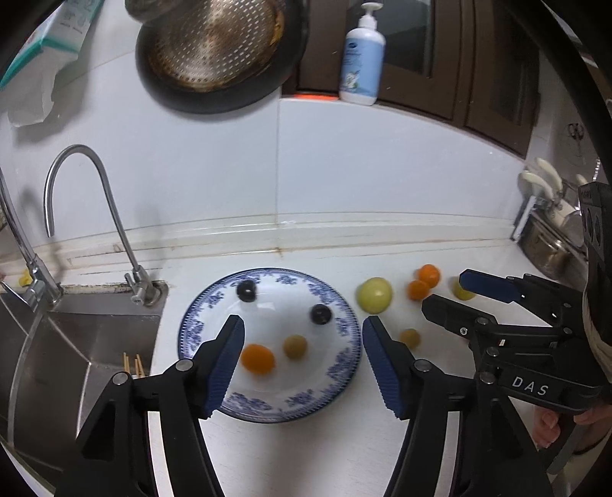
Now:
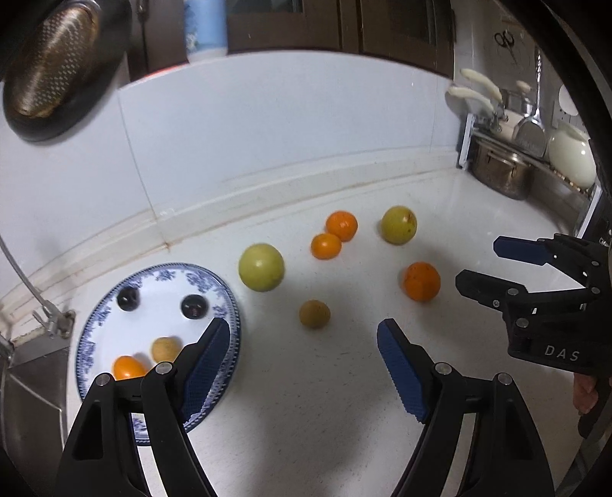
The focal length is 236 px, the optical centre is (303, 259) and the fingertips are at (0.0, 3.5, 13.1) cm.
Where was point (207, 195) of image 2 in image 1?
[326, 219]
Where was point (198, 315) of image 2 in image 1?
[325, 322]
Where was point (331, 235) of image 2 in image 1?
[423, 282]
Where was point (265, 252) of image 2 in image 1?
[384, 286]
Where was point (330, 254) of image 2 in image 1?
[421, 297]
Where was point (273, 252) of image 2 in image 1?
[388, 287]
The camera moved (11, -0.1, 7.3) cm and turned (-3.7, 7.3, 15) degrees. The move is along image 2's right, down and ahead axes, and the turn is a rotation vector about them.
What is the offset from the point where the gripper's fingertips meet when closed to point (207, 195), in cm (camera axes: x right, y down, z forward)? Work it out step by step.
Match in image 1: (326, 219)
Lens distortion: too large to triangulate
Depth by eye ≈ 31.9 cm
Right of the camera ≈ -14.2 cm
Down from the camera ≈ -9.5 cm
Offset = (right, down, depth) - fingertips = (-14.2, -9.5, 31.9) - (0.0, 3.5, 13.1) = (-14.2, -13.0, 18.8) cm
Between the fingers? no
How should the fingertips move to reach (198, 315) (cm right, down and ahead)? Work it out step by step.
Match in image 1: (325, 322)
Lens distortion: too large to triangulate
Depth by eye ≈ 21.0 cm
Right of the camera ≈ -10.2 cm
Down from the camera ≈ 5.5 cm
Offset = (right, down, depth) - fingertips = (-10.2, 5.5, 21.0) - (0.0, 3.5, 13.1) = (-10.2, 2.0, 7.9) cm
Between the fingers? no
